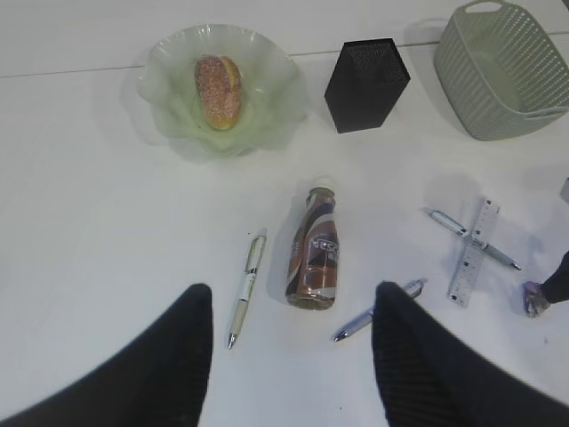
Could you work out the distance between the ruler located at column 463, row 282 and the pale green plate located at column 273, row 84? Report lengths in mm. Number only.
374
I'd like to know the distance between the grey pen located at column 258, row 245 and the bread located at column 218, row 77. Report lengths in mm. Number only.
223
Before I pick it up, is the bread wider than 20 millimetres?
yes
Ignore everything else; how wide is the coffee bottle? Report lengths in mm. Number only.
56
I'd like to know the width of the pale green plate. Report lengths in mm. Number only.
219
longest dimension the bread
Report lengths in mm. Number only.
95
Which of these is closer to the viewer: the pale green plate or the coffee bottle?
coffee bottle
How far does the camera sit from the ruler located at column 463, row 282? Report lengths in mm. Number only.
571
